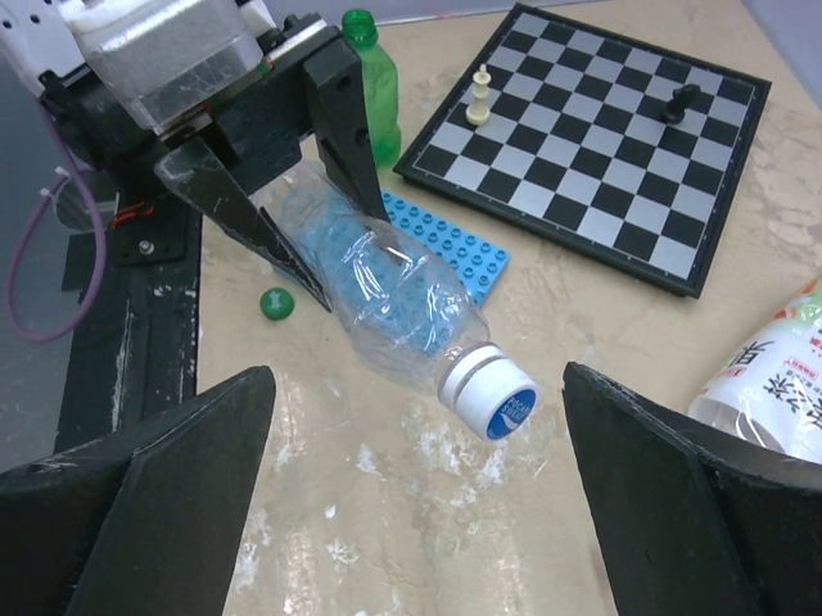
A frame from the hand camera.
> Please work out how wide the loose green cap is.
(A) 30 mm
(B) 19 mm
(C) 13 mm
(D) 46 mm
A
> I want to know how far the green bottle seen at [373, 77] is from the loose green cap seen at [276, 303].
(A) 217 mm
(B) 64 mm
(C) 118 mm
A
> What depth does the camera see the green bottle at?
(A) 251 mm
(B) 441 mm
B
